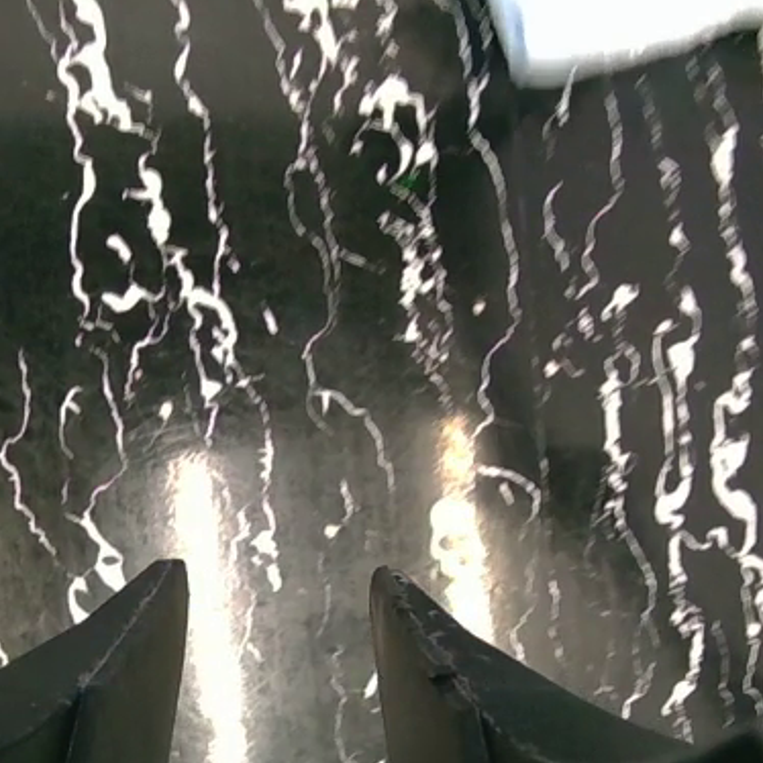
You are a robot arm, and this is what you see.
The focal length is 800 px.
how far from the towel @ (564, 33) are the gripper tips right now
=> 13.9 inches
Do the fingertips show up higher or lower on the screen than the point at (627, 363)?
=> lower
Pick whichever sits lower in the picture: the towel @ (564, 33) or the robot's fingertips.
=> the robot's fingertips
